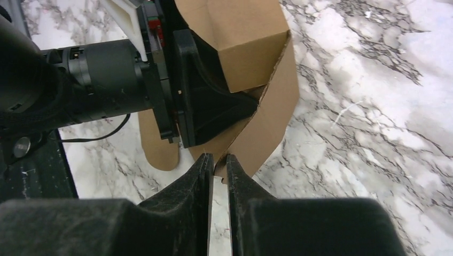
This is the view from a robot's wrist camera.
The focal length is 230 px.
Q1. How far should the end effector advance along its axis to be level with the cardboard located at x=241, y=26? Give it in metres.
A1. Roughly 0.074 m

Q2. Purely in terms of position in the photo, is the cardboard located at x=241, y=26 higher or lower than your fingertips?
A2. Higher

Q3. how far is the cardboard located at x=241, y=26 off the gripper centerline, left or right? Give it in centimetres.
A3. Right: 1.4 cm

